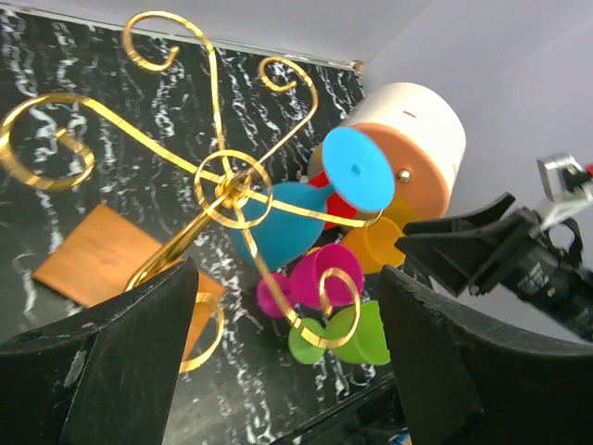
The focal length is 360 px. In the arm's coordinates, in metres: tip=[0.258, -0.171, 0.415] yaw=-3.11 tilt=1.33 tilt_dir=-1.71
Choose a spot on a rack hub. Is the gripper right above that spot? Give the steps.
Rack hub: pixel (232, 182)
Where the gripper would land: (112, 342)
Offset right in the image ≈ 0.007 m
Offset up in the image ≈ 0.080 m
Image right, in the arm's axes = (cos(yaw), sin(yaw)) = (cos(-3.11), sin(-3.11)) = (-1.000, -0.032)
Image up, in the arm's axes = (-sin(yaw), cos(yaw)) = (0.032, -1.000)
Move = offset right × image right + offset up × image up = 0.007 × (-1.000, -0.032) + 0.080 × (0.032, -1.000) = (-0.004, -0.080) m
New position = tip + move = (0.258, -0.171) + (-0.004, -0.080) = (0.254, -0.251) m
Length of the move = √((-0.004)² + (-0.080)²) = 0.080 m
Lined up (within 0.02 m)? 0.080 ≥ 0.02, so no
